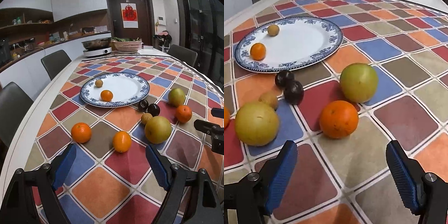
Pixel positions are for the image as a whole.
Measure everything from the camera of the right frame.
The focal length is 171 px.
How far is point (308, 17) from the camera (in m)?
0.383
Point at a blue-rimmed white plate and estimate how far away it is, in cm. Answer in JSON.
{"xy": [306, 45], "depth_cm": 31.0}
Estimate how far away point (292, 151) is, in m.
0.109
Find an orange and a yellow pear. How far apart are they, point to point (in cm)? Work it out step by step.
Orange: at (338, 119), depth ≈ 16.6 cm
Yellow pear: at (256, 123), depth ≈ 14.8 cm
Gap in the image plane ≈ 7.9 cm
Depth gap = 16.6 - 14.8 = 1.8 cm
Straight-line distance = √(gap in the image plane² + depth gap²) = √(7.9² + 1.8²) = 8.1 cm
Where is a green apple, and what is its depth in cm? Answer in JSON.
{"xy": [359, 82], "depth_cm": 19.4}
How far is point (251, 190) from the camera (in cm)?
6.3
